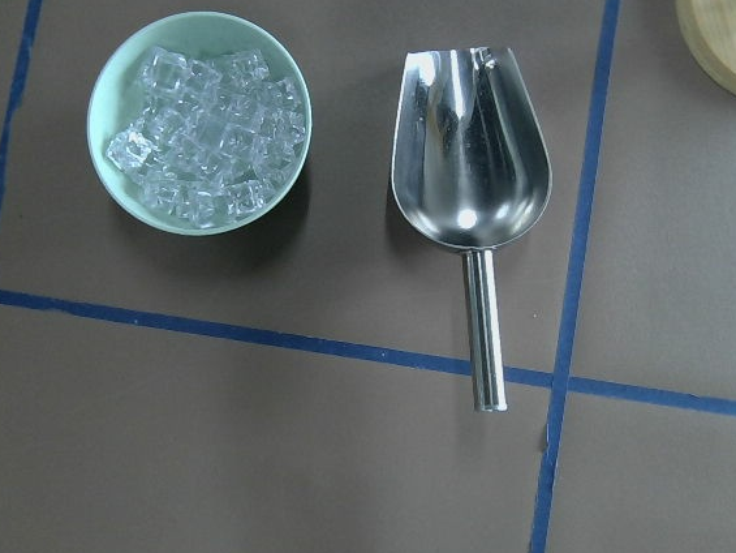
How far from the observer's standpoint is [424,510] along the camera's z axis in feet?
1.310

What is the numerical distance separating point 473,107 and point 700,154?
158mm

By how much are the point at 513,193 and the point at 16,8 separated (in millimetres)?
373

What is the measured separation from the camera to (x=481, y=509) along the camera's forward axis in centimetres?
39.8

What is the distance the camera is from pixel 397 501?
40.0 centimetres

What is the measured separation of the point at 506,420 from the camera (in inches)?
15.74

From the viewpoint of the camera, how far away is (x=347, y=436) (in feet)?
1.325

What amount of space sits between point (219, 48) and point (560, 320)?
0.935ft

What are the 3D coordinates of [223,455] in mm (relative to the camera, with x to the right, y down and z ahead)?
(-97, 120, 407)

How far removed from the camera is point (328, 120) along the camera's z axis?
0.415 m

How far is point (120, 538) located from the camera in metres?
0.407

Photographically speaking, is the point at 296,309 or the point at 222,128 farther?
the point at 296,309

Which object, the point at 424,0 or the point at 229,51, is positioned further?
the point at 424,0

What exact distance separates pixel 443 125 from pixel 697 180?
177 millimetres

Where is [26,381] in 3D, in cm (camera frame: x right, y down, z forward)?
(-23.2, 7.1, 41.5)

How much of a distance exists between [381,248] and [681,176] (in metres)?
0.209

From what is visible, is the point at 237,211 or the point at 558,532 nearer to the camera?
the point at 237,211

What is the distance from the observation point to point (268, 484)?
40.5cm

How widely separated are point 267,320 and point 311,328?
0.031 metres

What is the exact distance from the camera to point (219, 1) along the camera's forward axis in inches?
16.61

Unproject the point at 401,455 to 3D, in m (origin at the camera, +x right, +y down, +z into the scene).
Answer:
(0.023, 0.119, 0.402)
